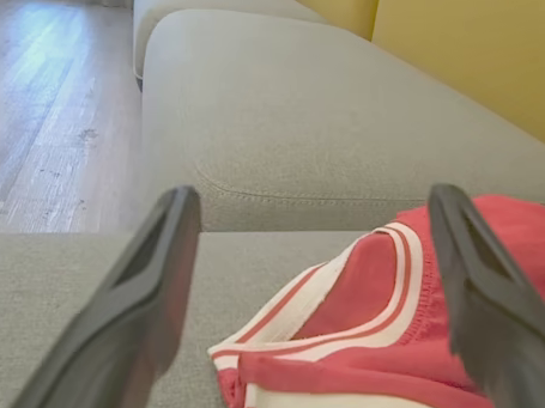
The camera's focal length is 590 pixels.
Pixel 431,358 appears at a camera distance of 267 millimetres.
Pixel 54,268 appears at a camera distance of 351 millimetres.
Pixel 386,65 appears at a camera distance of 1137 millimetres.
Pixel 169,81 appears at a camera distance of 926 millimetres.
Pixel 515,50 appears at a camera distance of 984 millimetres.
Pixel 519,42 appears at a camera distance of 978 millimetres.
